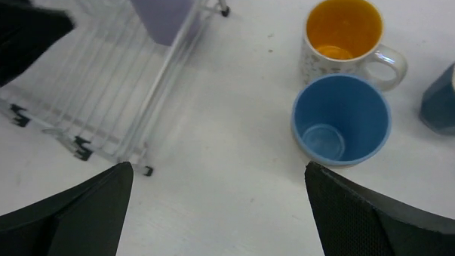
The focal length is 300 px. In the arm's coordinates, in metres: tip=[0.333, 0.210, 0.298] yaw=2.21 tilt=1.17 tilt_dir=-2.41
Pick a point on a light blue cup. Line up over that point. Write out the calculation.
Light blue cup: pixel (342, 118)
Where the gripper would land: (261, 194)
Error right in the picture ≈ 0.105 m
Error up in the picture ≈ 0.084 m
Picture right, in the arm's axes = (cos(yaw), sin(yaw)) = (cos(2.21), sin(2.21)) = (-0.597, 0.803)
Picture up, in the arm's axes = (-sin(yaw), cos(yaw)) = (-0.803, -0.597)
Move = error right × picture right + error up × picture up = 0.105 × (-0.597, 0.803) + 0.084 × (-0.803, -0.597) = (-0.130, 0.034) m
Target = tip + move = (0.333, 0.210) + (-0.130, 0.034) = (0.203, 0.244) m
Length of the move = √((-0.130)² + 0.034²) = 0.134 m
Lined up to begin with (within 0.02 m)? 0.134 ≥ 0.02, so no
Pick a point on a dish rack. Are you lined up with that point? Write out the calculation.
Dish rack: pixel (95, 91)
Where the gripper would land: (261, 194)
Error right in the picture ≈ -0.283 m
Error up in the picture ≈ 0.177 m
Picture right, in the arm's axes = (cos(yaw), sin(yaw)) = (cos(2.21), sin(2.21)) = (-0.597, 0.803)
Picture up, in the arm's axes = (-sin(yaw), cos(yaw)) = (-0.803, -0.597)
Move = error right × picture right + error up × picture up = -0.283 × (-0.597, 0.803) + 0.177 × (-0.803, -0.597) = (0.027, -0.333) m
Target = tip + move = (0.333, 0.210) + (0.027, -0.333) = (0.360, -0.123) m
Length of the move = √(0.027² + (-0.333)²) = 0.334 m
Lined up (within 0.02 m)? 0.334 ≥ 0.02, so no
